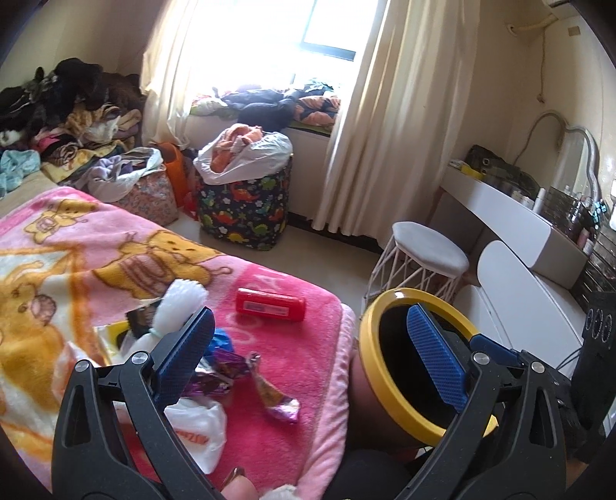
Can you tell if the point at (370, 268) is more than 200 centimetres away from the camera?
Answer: No
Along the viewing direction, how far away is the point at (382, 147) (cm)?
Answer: 117.5 centimetres
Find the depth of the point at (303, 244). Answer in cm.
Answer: 146.8 centimetres
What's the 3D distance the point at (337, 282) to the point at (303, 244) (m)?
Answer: 0.356 metres
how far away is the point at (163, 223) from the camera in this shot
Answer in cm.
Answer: 124.9 centimetres
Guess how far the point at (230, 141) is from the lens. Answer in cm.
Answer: 104.3 centimetres
